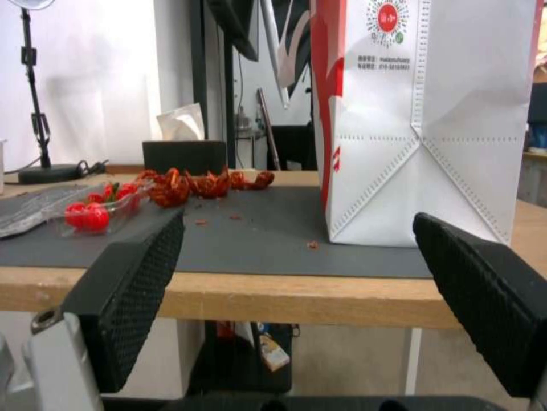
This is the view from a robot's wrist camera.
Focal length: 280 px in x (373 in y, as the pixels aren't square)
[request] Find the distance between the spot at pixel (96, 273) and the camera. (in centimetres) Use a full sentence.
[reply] From the lens, the spot at pixel (96, 273) is about 8.0 centimetres away.
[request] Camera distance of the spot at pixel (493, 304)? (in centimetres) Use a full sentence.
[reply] The camera is separated from the spot at pixel (493, 304) by 8.0 centimetres.
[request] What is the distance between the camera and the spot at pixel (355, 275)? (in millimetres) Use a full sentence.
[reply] The depth of the spot at pixel (355, 275) is 274 millimetres.
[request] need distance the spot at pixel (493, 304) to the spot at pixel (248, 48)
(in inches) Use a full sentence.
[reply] Between the spot at pixel (493, 304) and the spot at pixel (248, 48), the distance is 59.9 inches.
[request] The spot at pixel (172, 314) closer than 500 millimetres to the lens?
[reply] Yes.
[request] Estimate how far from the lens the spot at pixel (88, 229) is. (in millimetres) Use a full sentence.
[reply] Seen from the camera, the spot at pixel (88, 229) lies at a depth of 379 millimetres.
